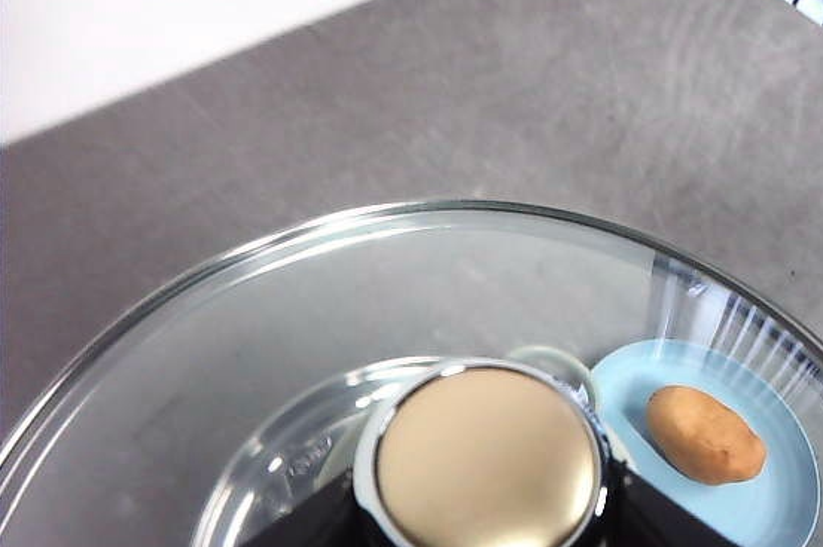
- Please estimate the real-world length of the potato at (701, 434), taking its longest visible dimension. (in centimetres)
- 9.2 cm.
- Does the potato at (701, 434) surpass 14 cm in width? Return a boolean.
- False
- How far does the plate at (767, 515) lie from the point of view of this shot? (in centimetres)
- 52.6 cm.
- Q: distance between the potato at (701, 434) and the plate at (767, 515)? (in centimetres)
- 9.5 cm.
